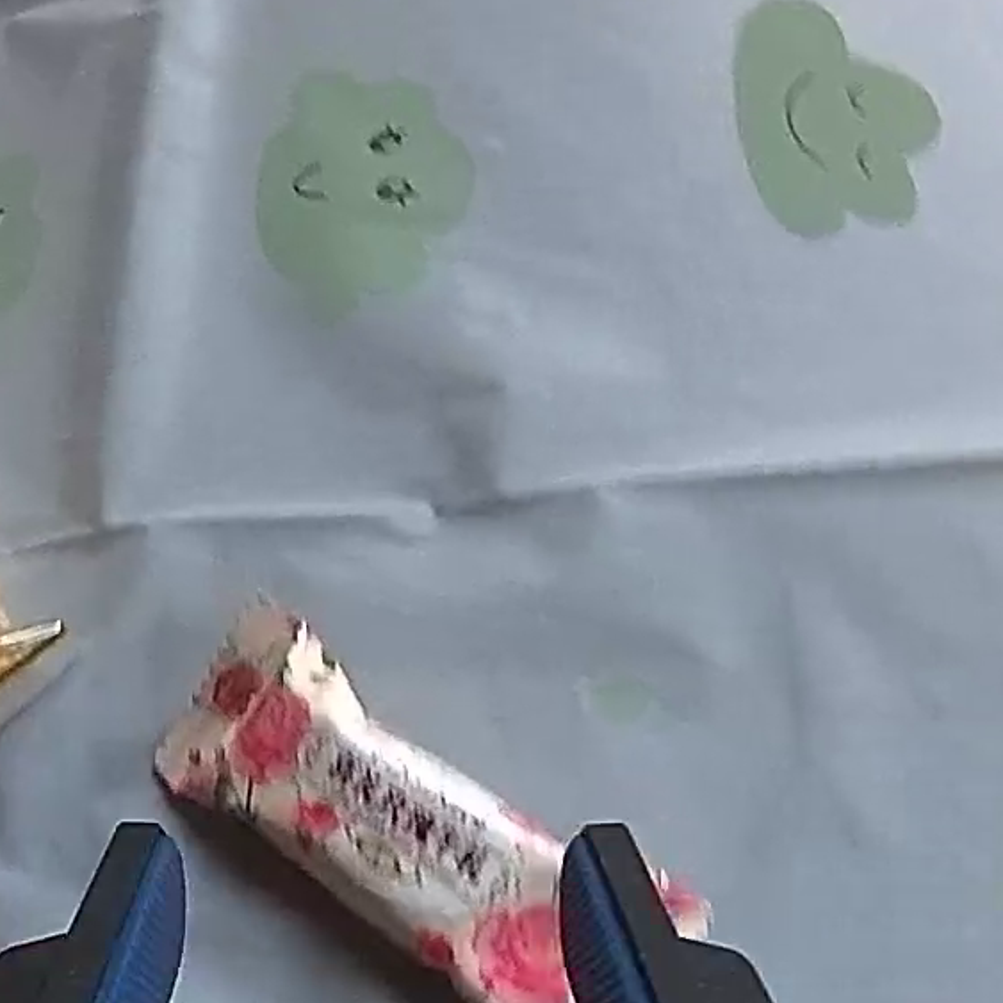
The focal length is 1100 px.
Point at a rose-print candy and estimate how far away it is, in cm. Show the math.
Location: (428, 854)
Opposite edges: (362, 915), (471, 781)
Apparent size = sqrt((471 - 362)**2 + (915 - 781)**2) = 173 px
Actual size ~ 2.4 cm
Depth = focal length * actual size / apparent size = 1100 * 2.4 / 173 = 15.3 cm
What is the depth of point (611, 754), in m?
0.156
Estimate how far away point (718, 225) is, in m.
0.189
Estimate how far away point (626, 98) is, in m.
0.204
